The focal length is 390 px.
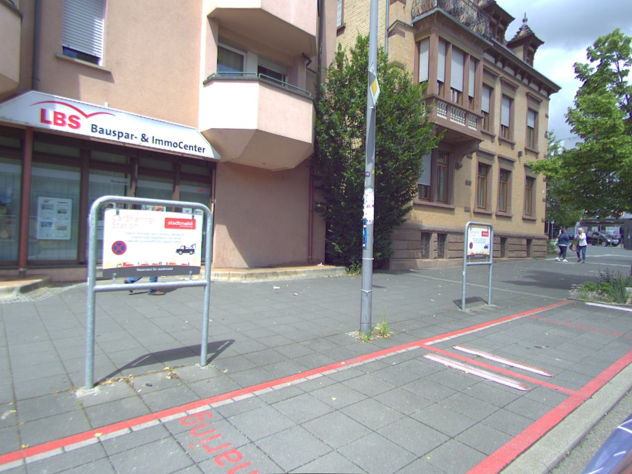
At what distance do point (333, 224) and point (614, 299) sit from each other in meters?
7.12

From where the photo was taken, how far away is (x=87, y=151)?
8.48 meters

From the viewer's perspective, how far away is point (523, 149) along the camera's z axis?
1913 centimetres

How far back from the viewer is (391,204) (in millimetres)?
12039

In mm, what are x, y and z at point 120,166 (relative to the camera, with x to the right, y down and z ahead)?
(-4482, -1569, 8975)

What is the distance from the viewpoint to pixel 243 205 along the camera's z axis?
35.8 feet

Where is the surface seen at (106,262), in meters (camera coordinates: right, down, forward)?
(-1.85, 0.21, 3.48)

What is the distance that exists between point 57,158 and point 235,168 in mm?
4071

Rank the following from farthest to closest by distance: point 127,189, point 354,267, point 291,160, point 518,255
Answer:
1. point 518,255
2. point 354,267
3. point 291,160
4. point 127,189

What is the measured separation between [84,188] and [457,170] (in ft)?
42.5

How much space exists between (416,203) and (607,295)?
6314 millimetres

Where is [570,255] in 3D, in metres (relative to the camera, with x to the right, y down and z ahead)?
(14.56, 1.01, 22.49)

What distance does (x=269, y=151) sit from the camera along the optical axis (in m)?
9.99

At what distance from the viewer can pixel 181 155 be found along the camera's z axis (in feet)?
31.9

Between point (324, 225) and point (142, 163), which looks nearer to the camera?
point (142, 163)

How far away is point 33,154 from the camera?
7856mm

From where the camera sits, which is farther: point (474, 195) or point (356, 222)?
point (474, 195)

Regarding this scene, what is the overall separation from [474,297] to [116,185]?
8.55 m

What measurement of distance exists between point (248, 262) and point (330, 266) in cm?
249

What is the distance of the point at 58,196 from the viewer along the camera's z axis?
8.47 metres

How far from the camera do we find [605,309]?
25.9 feet

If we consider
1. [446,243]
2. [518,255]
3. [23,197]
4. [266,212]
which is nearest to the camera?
[23,197]

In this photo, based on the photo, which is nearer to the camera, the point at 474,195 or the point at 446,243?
the point at 446,243
